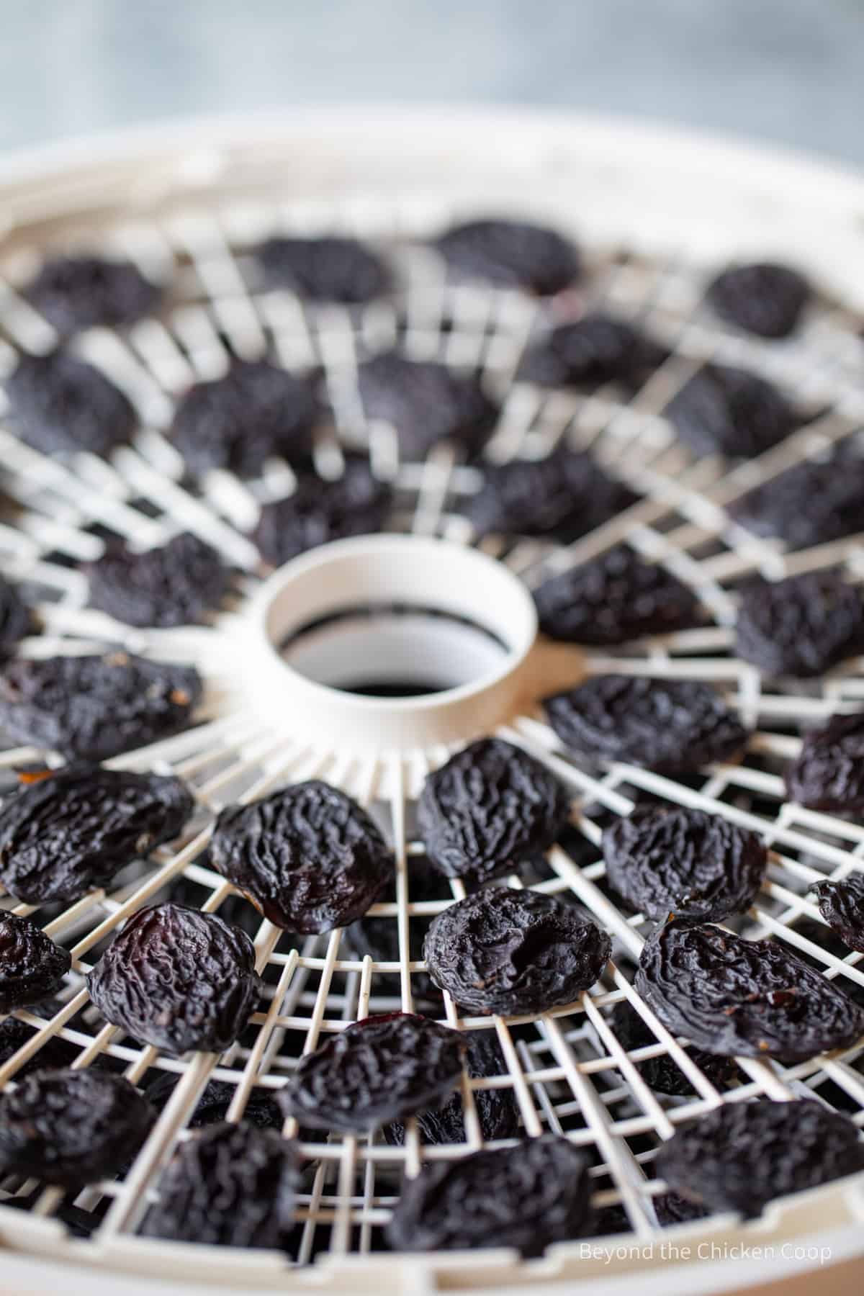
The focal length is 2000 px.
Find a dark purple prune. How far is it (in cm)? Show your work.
Pixel: (497, 1199)
Endpoints: (392, 1220), (588, 1184)
Apparent size = √((588 − 392)² + (1220 − 1184)²) = 199 px
Physical size ≈ 3.7 cm
Depth = focal length × physical size / apparent size = 2000 × 3.7 / 199 = 37.2 cm
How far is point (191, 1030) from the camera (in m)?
0.40
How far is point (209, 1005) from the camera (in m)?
0.40
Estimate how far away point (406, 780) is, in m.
0.48
